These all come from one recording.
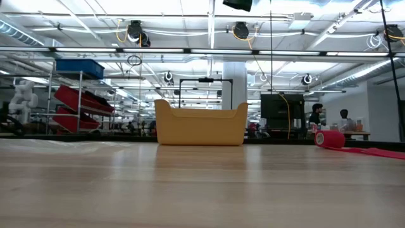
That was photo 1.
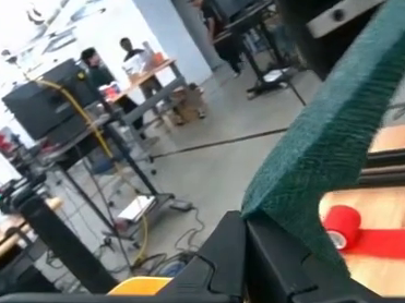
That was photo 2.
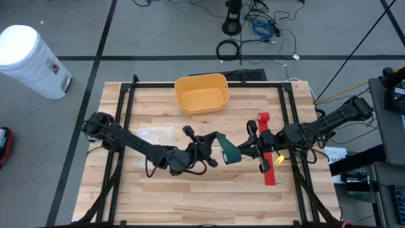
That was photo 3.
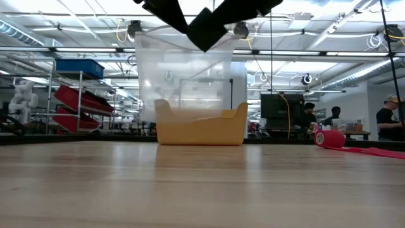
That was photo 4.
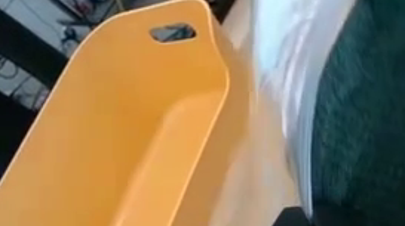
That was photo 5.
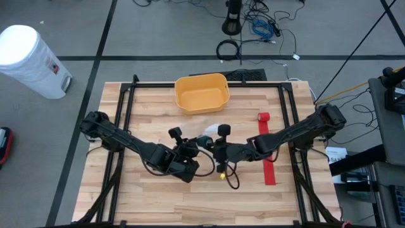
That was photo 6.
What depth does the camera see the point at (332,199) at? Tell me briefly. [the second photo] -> 0.59m from the camera.
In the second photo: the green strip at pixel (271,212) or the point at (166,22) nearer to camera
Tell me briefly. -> Closer: the green strip at pixel (271,212)
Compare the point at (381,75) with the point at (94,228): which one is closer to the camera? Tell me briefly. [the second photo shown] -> The point at (381,75), I think.
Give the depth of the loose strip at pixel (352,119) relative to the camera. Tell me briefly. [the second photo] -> 0.09m or so.
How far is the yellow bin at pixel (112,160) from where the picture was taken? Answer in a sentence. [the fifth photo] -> It's roughly 0.49m from the lens.
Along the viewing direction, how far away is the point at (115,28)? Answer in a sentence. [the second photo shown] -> It's about 5.21m away.
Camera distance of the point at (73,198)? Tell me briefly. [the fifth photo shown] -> 0.46m or so.
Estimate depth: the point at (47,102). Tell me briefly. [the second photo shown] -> Depth: 2.57m.
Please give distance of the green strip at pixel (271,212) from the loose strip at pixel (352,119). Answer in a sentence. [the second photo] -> It comes to 0.03m.
